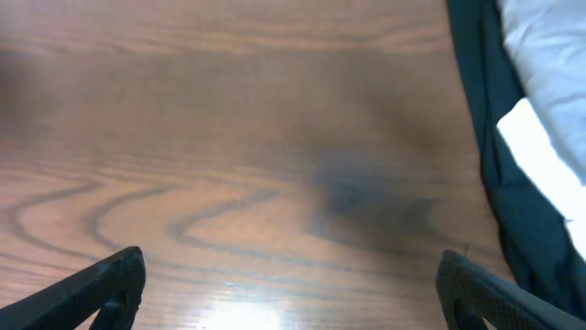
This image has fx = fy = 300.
<question>Relative to the gripper, how far over to the left or right is the white fabric at column 550, row 174?
A. left: 8.5 inches
B. right: 8.5 inches</question>
<answer>B. right: 8.5 inches</answer>
<question>how far forward along the tool axis is the white fabric at column 550, row 174 relative to the finger tips
A. 4.2 inches
B. 5.9 inches
C. 2.1 inches
D. 3.0 inches</question>
<answer>B. 5.9 inches</answer>
